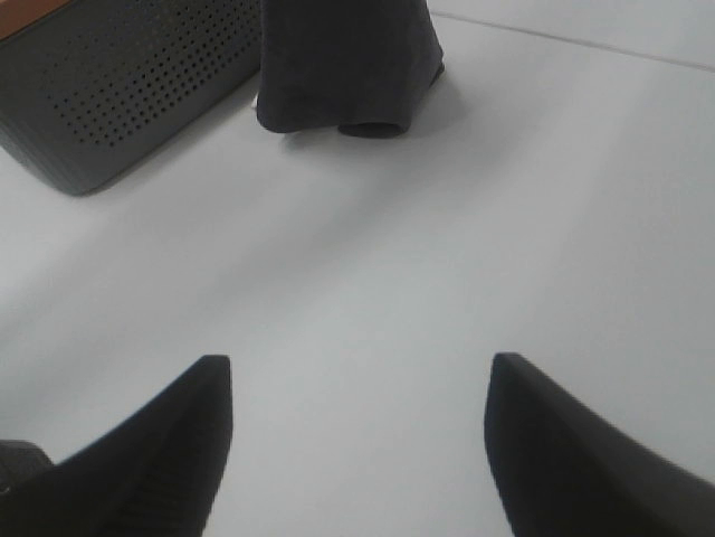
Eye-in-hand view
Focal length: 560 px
towel (x, y): x=348, y=57
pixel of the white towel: not in view
